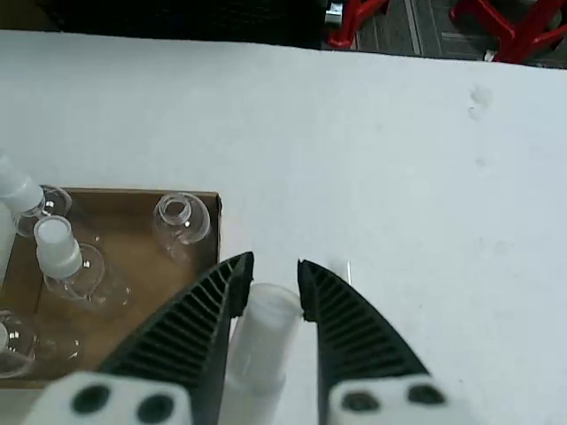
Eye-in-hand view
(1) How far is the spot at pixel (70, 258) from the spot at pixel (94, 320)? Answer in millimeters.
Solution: About 133 mm
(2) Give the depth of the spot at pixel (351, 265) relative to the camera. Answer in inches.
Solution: About 15 in
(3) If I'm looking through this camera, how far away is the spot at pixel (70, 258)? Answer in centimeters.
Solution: About 23 cm
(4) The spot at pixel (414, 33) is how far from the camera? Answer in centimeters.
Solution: About 155 cm
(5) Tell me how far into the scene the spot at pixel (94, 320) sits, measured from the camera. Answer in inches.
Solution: About 13 in
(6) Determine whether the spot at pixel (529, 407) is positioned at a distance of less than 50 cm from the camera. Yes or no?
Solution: Yes
